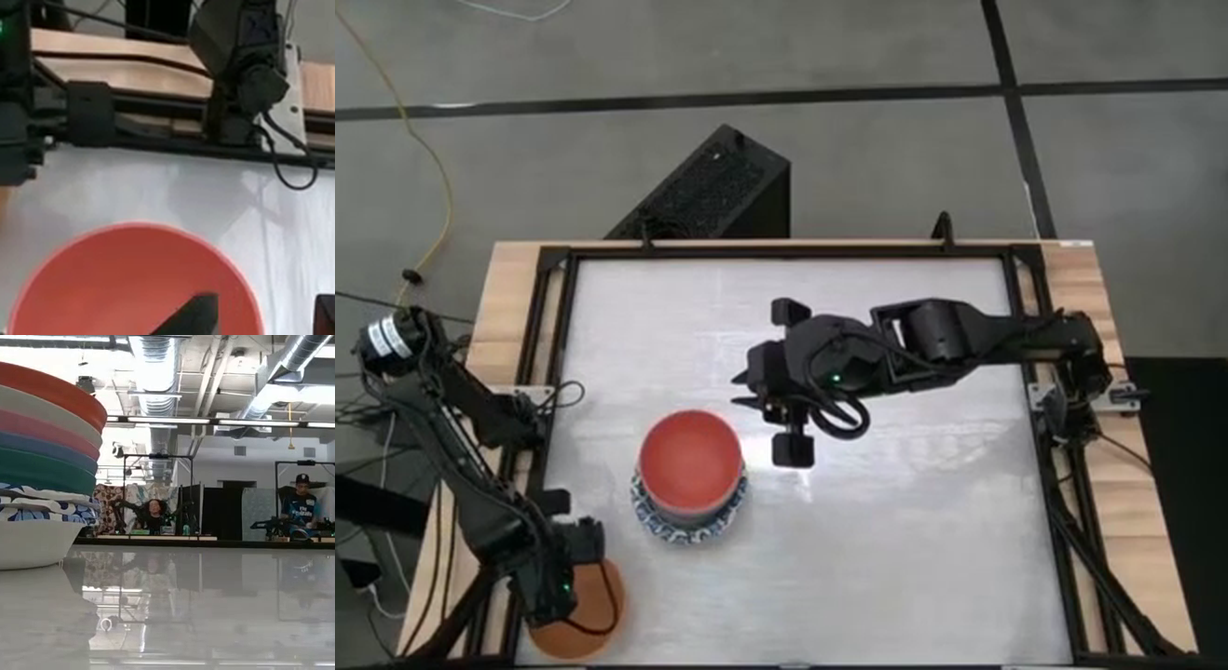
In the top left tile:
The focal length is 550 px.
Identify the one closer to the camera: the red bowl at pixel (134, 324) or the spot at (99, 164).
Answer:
the red bowl at pixel (134, 324)
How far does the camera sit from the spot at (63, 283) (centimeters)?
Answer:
36.9 centimetres
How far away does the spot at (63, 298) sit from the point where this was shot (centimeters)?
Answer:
37.1 centimetres
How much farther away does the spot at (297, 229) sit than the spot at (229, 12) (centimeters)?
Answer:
7.7 centimetres
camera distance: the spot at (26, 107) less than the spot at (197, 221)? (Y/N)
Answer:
Y
